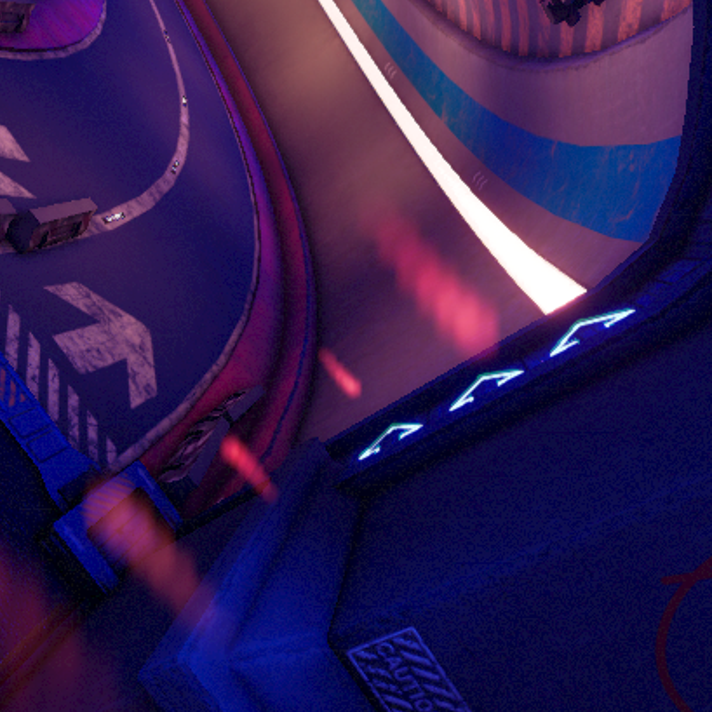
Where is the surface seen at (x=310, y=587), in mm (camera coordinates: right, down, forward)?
(-404, 2040, 4685)

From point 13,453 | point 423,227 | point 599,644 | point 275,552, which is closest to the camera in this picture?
point 599,644

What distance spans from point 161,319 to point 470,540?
467 inches

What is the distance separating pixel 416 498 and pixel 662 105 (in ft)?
25.5

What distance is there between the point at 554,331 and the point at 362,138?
1019 inches

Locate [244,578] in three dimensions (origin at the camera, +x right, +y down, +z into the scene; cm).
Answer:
(-96, 191, 451)

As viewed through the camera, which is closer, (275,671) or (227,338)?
(275,671)

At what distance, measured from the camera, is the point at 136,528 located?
9085 millimetres

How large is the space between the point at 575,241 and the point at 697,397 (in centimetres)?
843

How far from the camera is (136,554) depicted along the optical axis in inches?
345

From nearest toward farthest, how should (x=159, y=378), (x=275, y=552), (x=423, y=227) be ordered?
(x=275, y=552), (x=159, y=378), (x=423, y=227)

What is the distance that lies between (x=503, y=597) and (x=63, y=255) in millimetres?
11824

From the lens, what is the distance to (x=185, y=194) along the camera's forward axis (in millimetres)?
20968

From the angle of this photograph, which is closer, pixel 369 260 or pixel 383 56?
pixel 369 260

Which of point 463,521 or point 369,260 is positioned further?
point 369,260

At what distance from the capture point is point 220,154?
28.4 metres

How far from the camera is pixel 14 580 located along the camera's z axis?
686 cm

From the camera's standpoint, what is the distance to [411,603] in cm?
395

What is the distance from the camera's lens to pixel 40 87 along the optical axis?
15526 millimetres

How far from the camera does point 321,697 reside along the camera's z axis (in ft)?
13.1

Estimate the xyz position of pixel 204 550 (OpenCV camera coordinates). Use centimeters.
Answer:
(-193, 248, 668)

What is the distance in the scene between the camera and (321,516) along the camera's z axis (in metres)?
5.92

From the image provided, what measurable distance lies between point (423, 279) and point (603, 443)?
47.6 feet
